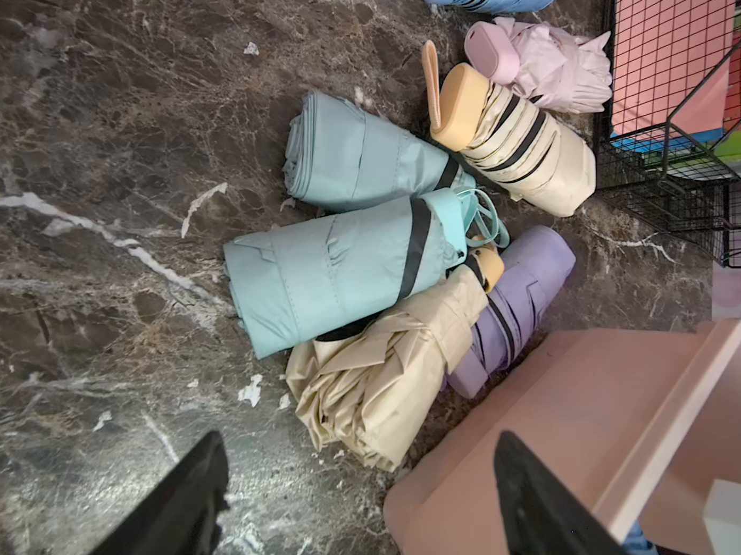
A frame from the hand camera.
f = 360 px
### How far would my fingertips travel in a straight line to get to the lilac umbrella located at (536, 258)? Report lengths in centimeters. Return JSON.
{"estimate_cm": 27.1}

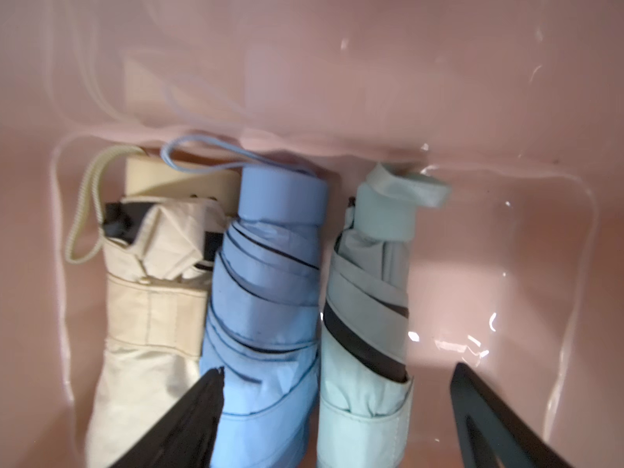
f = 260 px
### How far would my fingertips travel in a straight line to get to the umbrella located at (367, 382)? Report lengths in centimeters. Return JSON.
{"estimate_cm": 2.9}

